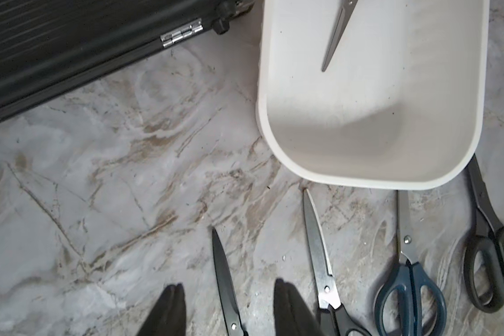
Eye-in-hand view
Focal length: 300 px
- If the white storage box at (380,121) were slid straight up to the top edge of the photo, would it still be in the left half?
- No
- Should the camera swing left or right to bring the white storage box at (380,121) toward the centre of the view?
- Right
